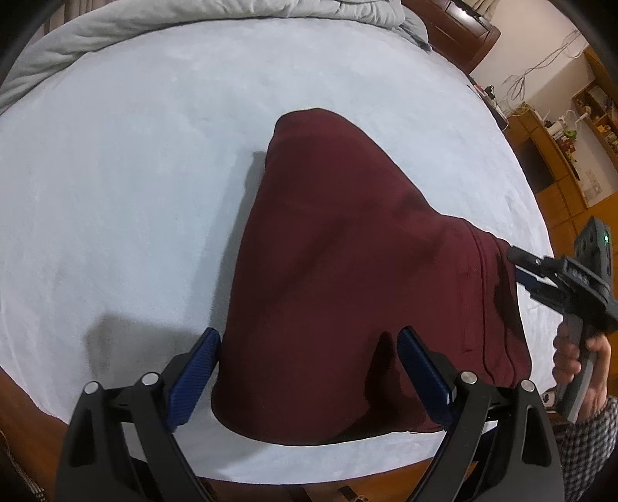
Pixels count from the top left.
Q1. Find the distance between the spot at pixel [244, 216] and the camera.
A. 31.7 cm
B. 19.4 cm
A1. B

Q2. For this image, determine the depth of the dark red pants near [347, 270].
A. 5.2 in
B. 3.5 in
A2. A

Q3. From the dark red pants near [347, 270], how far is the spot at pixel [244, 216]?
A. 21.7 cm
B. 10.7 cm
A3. B

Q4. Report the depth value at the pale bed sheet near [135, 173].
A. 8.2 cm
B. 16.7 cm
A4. B

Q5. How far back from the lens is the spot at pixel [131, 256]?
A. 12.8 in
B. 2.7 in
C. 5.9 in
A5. C

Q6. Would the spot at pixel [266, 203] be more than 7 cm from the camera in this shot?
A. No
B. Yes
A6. B

